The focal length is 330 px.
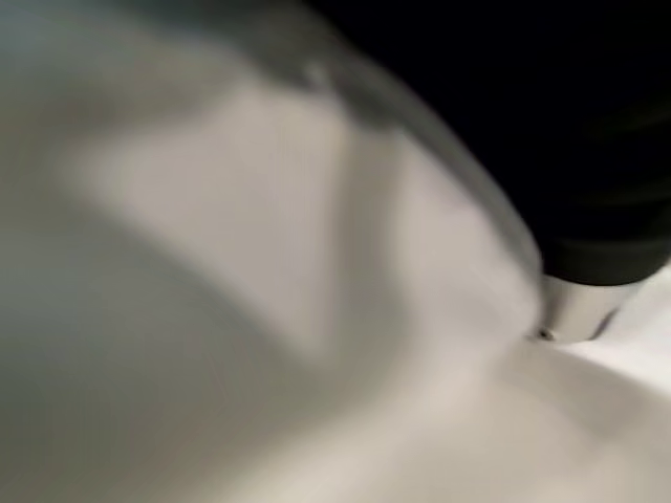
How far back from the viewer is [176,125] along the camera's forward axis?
0.218ft

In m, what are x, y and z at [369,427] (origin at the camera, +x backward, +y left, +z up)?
(-0.078, -0.006, -0.037)

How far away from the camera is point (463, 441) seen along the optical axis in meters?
0.087

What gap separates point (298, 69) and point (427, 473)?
0.330 feet

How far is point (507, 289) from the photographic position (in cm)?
9.9

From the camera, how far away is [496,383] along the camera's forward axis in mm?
103

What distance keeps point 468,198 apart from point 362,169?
3.2cm

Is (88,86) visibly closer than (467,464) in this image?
Yes

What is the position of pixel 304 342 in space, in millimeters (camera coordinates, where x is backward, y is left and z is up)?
(-73, 8, -16)

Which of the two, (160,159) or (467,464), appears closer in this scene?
(160,159)

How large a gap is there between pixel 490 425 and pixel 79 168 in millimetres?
113

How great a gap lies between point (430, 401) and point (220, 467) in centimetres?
5.4

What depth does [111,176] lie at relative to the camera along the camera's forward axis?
0.061m

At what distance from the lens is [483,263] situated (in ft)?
0.311

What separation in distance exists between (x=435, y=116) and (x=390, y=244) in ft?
0.143

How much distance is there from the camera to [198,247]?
66 millimetres

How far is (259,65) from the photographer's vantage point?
0.073m

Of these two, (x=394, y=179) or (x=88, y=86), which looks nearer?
(x=88, y=86)

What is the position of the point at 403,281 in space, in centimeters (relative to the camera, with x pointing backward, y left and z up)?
(-8.4, -1.5, -0.3)

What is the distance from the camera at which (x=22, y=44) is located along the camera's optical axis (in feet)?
0.215
